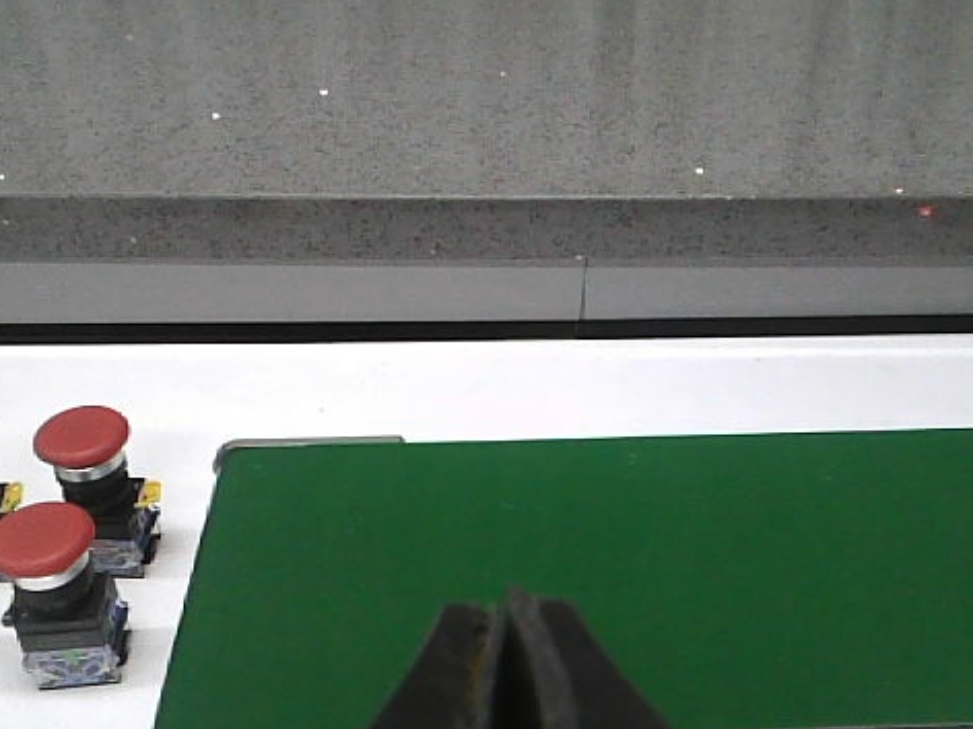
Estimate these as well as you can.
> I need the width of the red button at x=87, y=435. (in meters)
I'd put it at 0.036 m.
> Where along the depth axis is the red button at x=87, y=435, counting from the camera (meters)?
Its depth is about 0.429 m.
